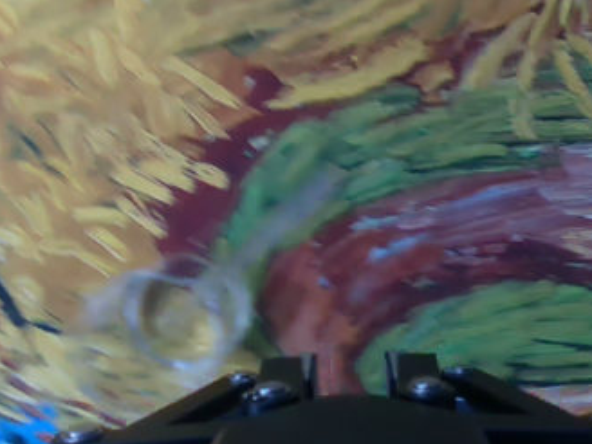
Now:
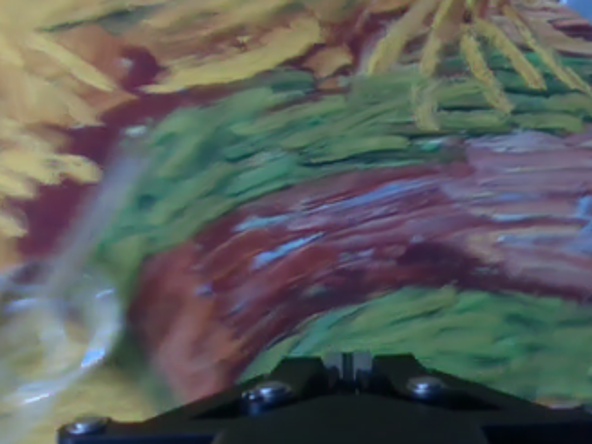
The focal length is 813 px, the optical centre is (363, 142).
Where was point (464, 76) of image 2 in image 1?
[558, 89]
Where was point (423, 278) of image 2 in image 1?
[522, 273]
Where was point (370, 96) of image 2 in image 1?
[471, 108]
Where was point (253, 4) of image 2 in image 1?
[363, 25]
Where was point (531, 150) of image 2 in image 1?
out of view
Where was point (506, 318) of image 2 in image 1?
out of view
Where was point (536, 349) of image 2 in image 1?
out of view
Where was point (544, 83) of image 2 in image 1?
out of view
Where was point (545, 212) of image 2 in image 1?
out of view
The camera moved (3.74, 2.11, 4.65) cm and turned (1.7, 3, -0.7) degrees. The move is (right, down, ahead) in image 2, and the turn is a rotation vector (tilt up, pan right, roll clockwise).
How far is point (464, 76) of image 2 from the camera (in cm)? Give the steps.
Match in image 1: (558, 89)
Lens distortion: small
Without the rotation = (558, 89) rotated by (-1.7, -3, 0.7) degrees = (514, 116)
Parallax in x = 514 - 464 = 50 px
Pixels from centre = 514 - 363 = 151 px
Depth = (focal length · move right - pixels from centre · move ahead) / parallax = (813 · 3.74 - 151 · 4.65) / 50 = (3040.62 - 702.15) / 50 = 2338.47 / 50 = 46.8 cm
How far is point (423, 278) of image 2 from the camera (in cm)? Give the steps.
Match in image 1: (522, 273)
Lens distortion: small
Without the rotation = (522, 273) rotated by (-1.7, -3, 0.7) degrees = (477, 298)
Parallax in x = 477 - 423 = 54 px
Pixels from centre = 477 - 363 = 114 px
Depth = (focal length · move right - pixels from centre · move ahead) / parallax = (813 · 3.74 - 114 · 4.65) / 54 = (3040.62 - 530.1) / 54 = 2510.52 / 54 = 46.5 cm
